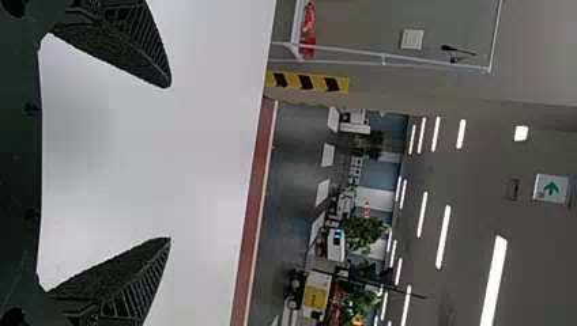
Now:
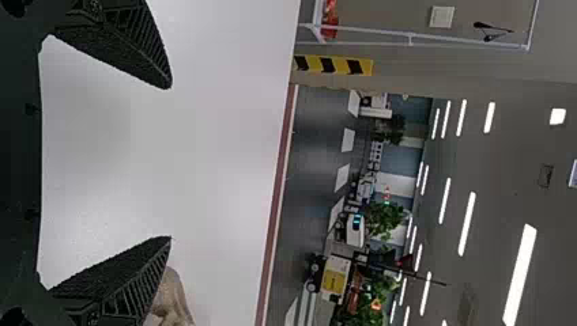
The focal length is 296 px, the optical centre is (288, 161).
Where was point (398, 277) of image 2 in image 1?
[379, 292]
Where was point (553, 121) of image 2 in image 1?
[517, 137]
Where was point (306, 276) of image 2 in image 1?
[287, 293]
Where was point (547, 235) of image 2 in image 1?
[517, 245]
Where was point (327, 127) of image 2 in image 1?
[306, 142]
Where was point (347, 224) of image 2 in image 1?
[328, 239]
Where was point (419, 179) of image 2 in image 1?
[398, 194]
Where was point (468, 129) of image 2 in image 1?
[442, 145]
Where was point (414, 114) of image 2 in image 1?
[392, 130]
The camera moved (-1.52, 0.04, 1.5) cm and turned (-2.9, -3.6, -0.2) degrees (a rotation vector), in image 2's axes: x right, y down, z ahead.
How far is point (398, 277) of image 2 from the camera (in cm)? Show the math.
Same point in image 1: (379, 292)
Lens distortion: small
Corrected for the turn = (379, 292) rotated by (2.9, 3.6, 0.2) degrees = (397, 277)
Parallax in x = 397 − 398 = -1 px, too small to triangulate
Depth by eye ≈ 1036.7 cm
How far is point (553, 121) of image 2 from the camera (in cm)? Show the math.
Same point in image 1: (517, 137)
Lens distortion: small
Corrected for the turn = (517, 137) rotated by (2.9, 3.6, 0.2) degrees = (550, 121)
Parallax in x = 550 − 553 = -3 px, too small to triangulate
Depth by eye ≈ 326.3 cm
